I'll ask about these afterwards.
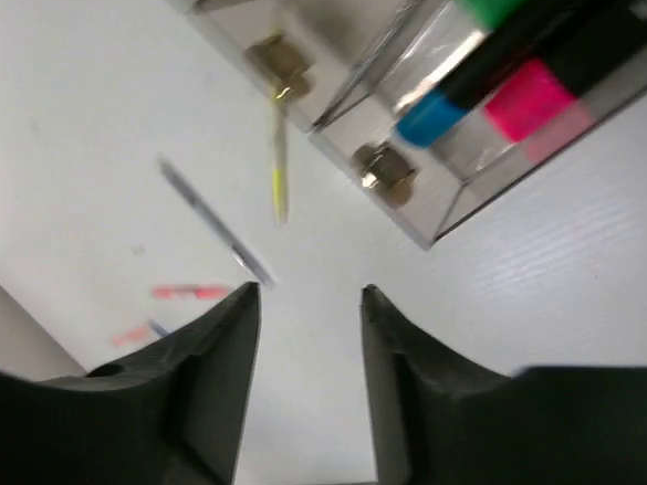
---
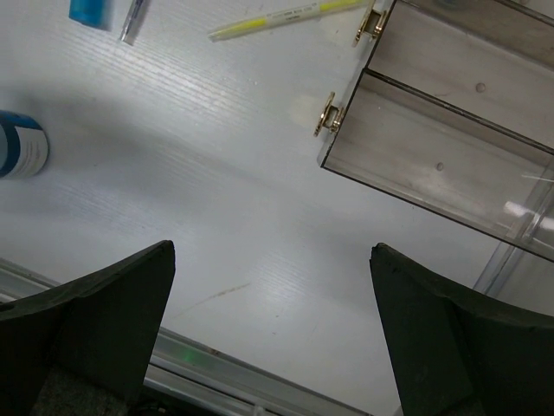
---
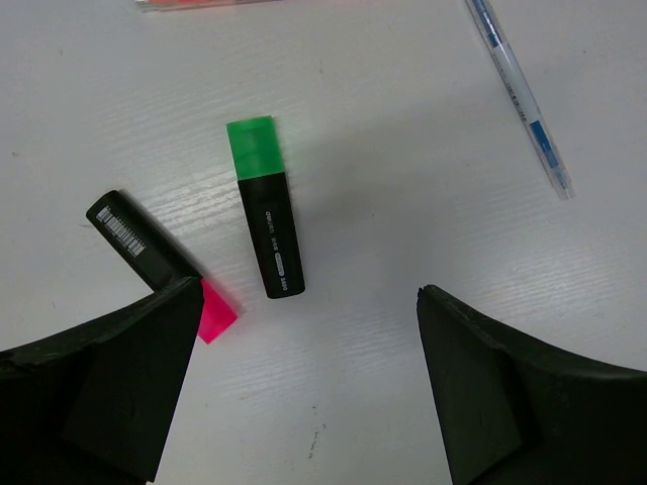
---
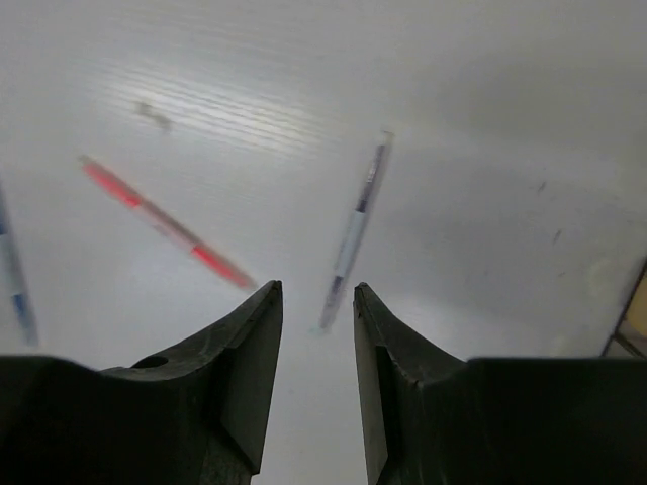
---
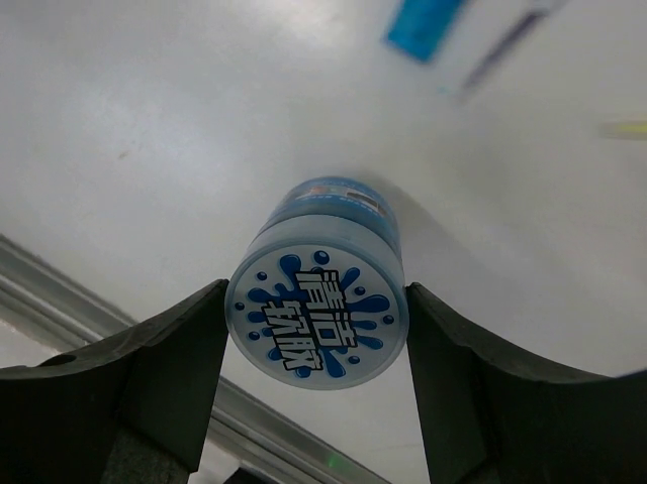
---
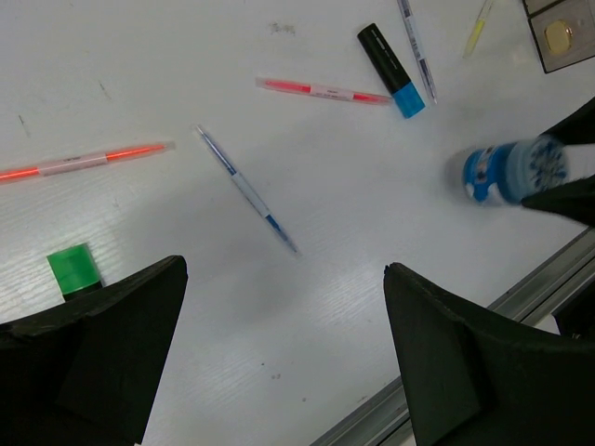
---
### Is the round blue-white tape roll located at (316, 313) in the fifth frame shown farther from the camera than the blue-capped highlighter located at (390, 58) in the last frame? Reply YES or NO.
NO

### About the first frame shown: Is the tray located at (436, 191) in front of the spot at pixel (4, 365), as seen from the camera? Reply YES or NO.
YES

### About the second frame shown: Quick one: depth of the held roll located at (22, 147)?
Approx. 11.7 inches

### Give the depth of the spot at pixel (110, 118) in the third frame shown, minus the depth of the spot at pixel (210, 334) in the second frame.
-5.5 inches

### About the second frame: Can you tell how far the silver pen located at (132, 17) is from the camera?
Approx. 12.0 inches

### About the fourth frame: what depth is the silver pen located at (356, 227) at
Approx. 10.7 inches

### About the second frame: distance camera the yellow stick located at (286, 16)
Approx. 11.8 inches

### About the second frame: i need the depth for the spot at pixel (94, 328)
Approx. 3.5 inches

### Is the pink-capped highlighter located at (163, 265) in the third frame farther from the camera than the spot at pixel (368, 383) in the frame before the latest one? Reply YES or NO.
NO

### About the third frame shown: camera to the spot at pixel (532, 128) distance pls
Approx. 9.2 inches

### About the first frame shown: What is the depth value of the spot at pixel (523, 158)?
Approx. 8.8 inches

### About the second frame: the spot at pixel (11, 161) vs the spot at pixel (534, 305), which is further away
The spot at pixel (534, 305)

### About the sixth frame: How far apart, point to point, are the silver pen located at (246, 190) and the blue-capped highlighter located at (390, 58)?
Approx. 8.3 inches

